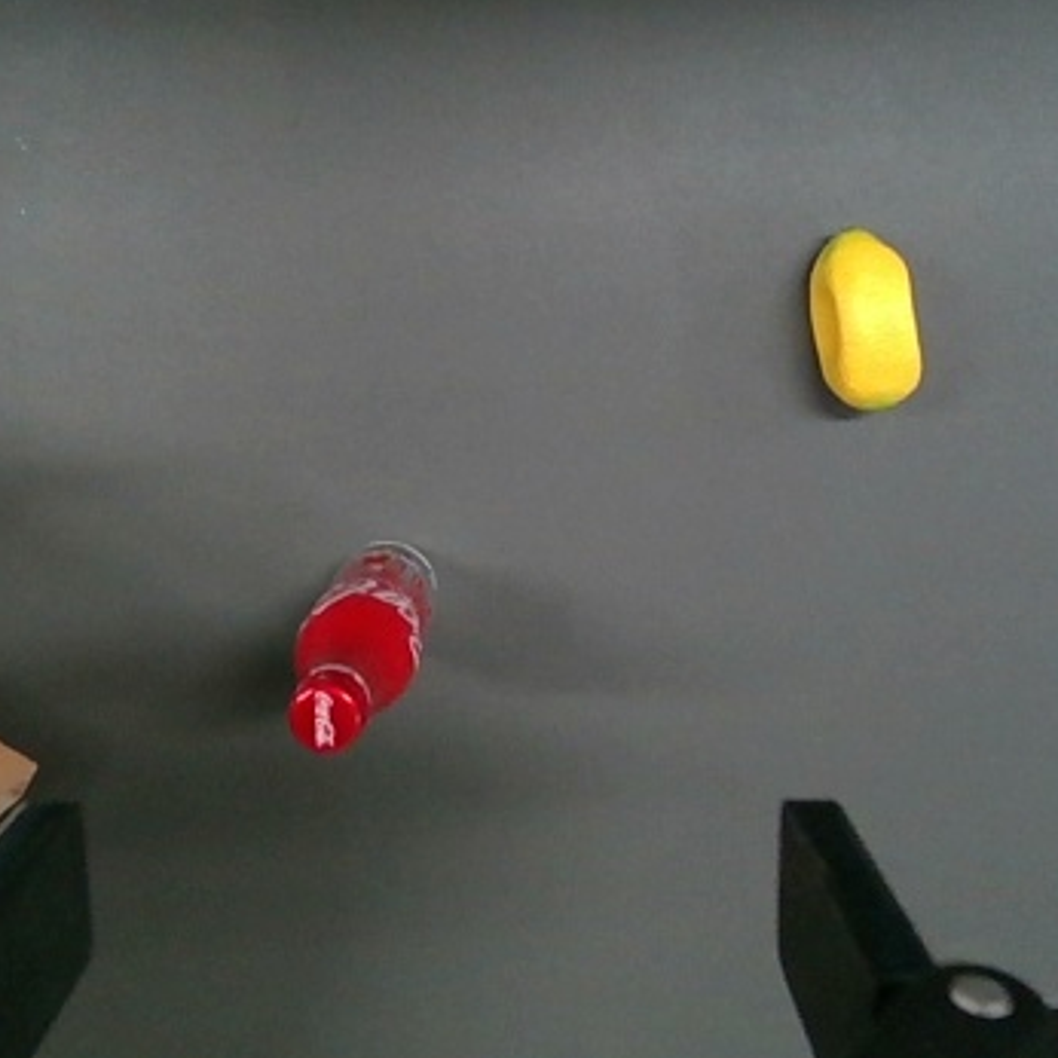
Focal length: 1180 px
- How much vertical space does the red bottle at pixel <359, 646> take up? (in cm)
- around 19.1 cm
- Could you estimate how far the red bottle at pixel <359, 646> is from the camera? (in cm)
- around 46.9 cm
